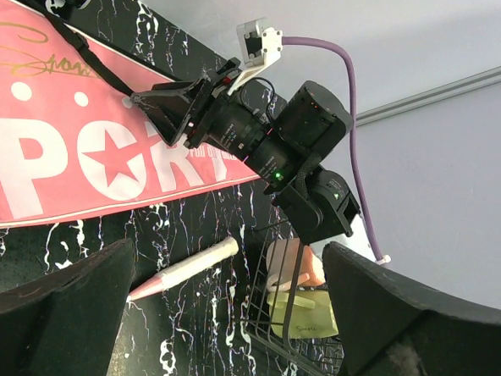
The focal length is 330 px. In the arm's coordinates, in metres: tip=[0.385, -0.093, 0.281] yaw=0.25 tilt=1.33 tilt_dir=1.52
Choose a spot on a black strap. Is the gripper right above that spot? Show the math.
Black strap: at (74, 39)
Spot straight below the gripper: (18, 278)
Error right in the image ≈ -0.002 m
Error up in the image ≈ 0.272 m
Image right, in the arm's axes = (cos(yaw), sin(yaw)) = (cos(0.25), sin(0.25)) = (0.969, 0.247)
Image up, in the arm's axes = (-sin(yaw), cos(yaw)) = (-0.247, 0.969)
Move = error right · image right + error up · image up = -0.002 · (0.969, 0.247) + 0.272 · (-0.247, 0.969) = (-0.069, 0.263) m
New position = tip + move = (0.385, -0.093) + (-0.069, 0.263) = (0.316, 0.170) m
Length of the move = √((-0.069)² + 0.263²) = 0.272 m
Lined up (within 0.02 m)? 0.272 ≥ 0.02, so no
